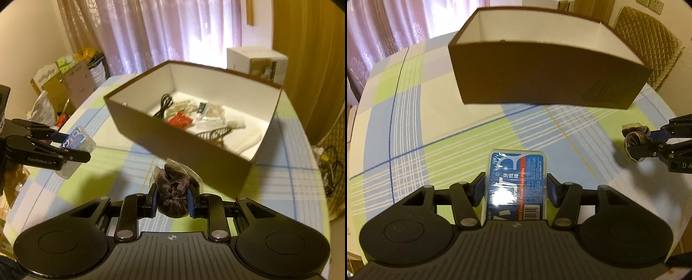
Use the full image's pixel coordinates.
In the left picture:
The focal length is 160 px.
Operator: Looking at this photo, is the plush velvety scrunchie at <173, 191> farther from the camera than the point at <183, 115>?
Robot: No.
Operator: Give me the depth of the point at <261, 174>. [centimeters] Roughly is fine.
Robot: 28 cm.
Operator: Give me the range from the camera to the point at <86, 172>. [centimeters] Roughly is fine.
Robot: 35 cm.
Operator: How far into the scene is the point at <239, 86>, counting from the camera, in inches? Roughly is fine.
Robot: 14 in.
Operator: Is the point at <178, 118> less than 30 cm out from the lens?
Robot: No.
